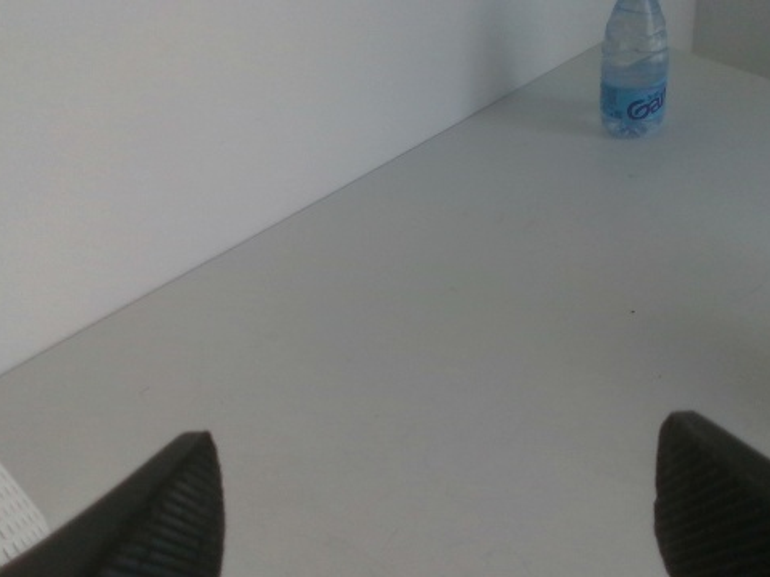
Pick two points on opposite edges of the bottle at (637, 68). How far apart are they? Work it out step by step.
Physical size ~ 6.3 cm
Opposite edges: (601, 67), (667, 70)
Apparent size = sqrt((667 - 601)**2 + (70 - 67)**2) = 66 px
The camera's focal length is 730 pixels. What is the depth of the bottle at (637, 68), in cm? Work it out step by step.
Depth = focal length * physical size / apparent size = 730 * 6.3 / 66 = 69.7 cm
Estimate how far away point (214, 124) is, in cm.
66.4
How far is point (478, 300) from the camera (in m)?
0.62
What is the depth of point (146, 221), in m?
0.67
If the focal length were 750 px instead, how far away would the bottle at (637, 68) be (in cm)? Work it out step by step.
Depth = focal length * physical size / apparent size = 750 * 6.3 / 66 = 71.6 cm
